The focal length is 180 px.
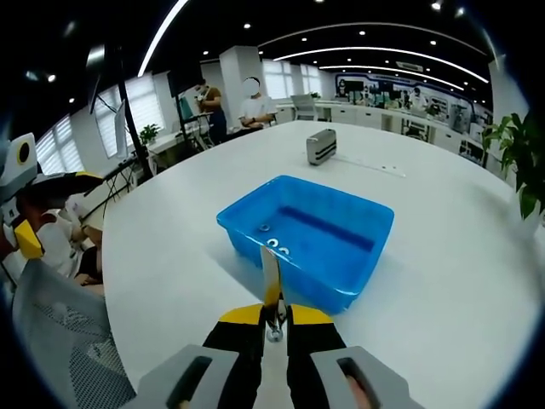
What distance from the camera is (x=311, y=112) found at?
2308mm

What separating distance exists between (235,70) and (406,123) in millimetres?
3816

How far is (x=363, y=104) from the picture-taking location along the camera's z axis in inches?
147.24

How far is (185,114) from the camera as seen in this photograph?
4.564 ft

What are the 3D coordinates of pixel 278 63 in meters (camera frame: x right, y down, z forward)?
(0.115, -4.301, 3.687)

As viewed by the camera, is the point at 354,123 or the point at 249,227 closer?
the point at 249,227

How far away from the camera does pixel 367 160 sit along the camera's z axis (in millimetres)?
412

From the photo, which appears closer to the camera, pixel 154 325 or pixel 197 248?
pixel 154 325

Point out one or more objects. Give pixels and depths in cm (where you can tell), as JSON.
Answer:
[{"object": "container", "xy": [341, 247], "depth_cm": 20.3}, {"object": "tweezers", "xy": [271, 276]}]

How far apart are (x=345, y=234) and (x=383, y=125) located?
8.325 feet

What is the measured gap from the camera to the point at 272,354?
12.1 centimetres

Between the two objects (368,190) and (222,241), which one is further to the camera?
(368,190)

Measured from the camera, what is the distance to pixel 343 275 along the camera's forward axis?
0.173 metres

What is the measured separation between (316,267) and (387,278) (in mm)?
83

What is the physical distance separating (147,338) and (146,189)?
19.64 inches

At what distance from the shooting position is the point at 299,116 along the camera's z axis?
8.088 ft

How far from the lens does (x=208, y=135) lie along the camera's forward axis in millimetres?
1983

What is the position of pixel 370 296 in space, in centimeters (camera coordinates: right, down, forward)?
(9.7, 8.0, 15.0)
